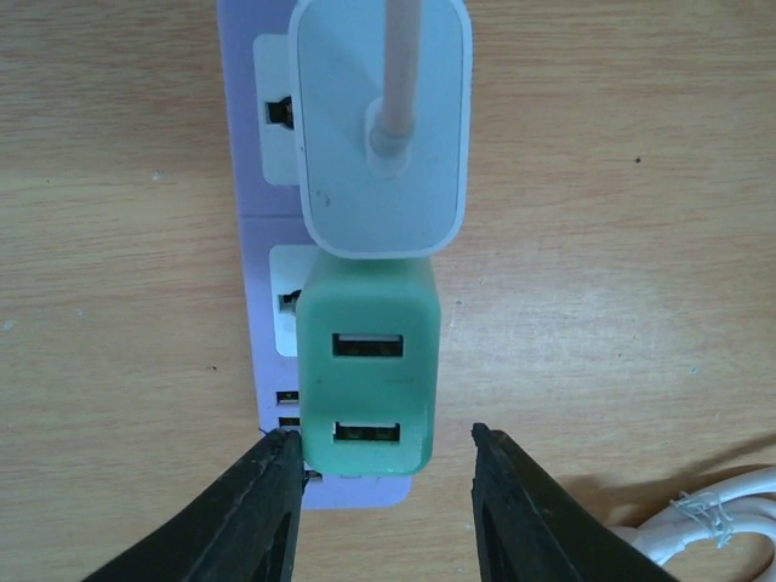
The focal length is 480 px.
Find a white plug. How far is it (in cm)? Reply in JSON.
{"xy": [382, 133], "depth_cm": 7.4}
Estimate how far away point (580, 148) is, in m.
0.15
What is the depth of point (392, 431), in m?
0.09
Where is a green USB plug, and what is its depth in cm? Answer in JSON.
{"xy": [367, 375], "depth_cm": 8.9}
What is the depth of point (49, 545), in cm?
20.3
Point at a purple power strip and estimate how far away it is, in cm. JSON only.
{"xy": [260, 241], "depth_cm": 12.4}
